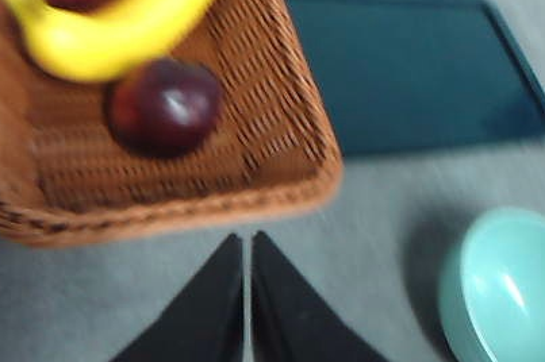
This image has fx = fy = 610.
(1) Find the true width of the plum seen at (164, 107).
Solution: 2.5 inches
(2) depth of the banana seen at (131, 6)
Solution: 14.7 inches
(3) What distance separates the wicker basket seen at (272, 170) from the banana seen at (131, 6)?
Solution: 5.2 inches
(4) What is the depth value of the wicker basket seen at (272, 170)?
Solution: 14.8 inches
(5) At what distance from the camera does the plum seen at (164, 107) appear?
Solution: 12.9 inches
